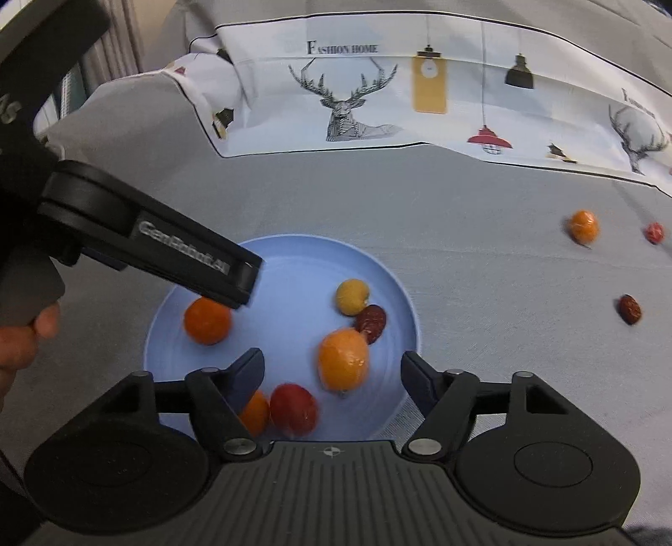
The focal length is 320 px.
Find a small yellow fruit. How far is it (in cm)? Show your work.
Position in the image: (353, 290)
Endpoints: (347, 315), (356, 279)
Apparent size = √((356 − 347)² + (315 − 279)²) = 37 px
True size ≈ 2.8 cm
Distance from the camera = focal length × true size / apparent size = 320 × 2.8 / 37 = 24.2 cm
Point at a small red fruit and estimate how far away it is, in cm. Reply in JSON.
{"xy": [295, 412], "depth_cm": 16.8}
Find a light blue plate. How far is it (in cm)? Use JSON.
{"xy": [290, 313], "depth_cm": 24.3}
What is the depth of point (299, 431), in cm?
16.5
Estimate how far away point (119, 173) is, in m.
0.287
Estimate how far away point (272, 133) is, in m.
0.488
